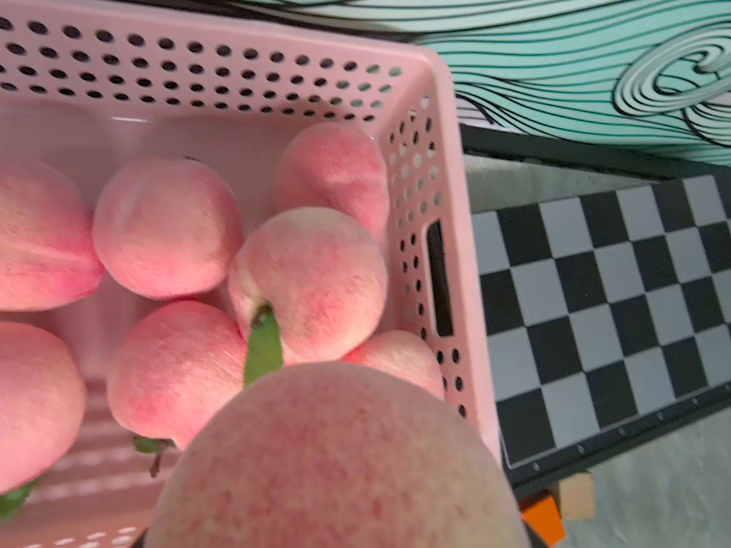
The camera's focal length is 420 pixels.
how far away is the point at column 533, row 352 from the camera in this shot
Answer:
~11.9 in
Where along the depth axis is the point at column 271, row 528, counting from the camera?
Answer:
~2.3 in
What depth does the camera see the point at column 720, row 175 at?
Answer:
~16.0 in
